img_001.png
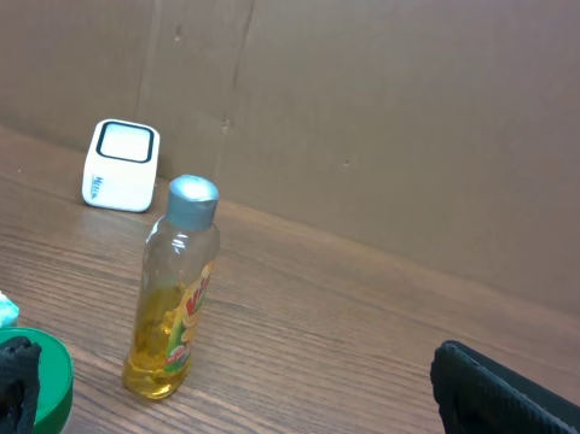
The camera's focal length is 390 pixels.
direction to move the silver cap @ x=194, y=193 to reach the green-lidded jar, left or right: left
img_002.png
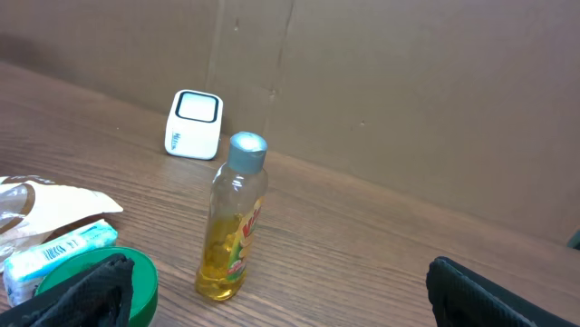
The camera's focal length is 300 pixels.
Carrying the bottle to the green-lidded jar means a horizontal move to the left in the frame.
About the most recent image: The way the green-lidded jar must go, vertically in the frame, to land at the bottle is up.
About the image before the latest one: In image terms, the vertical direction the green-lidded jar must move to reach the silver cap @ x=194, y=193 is up.
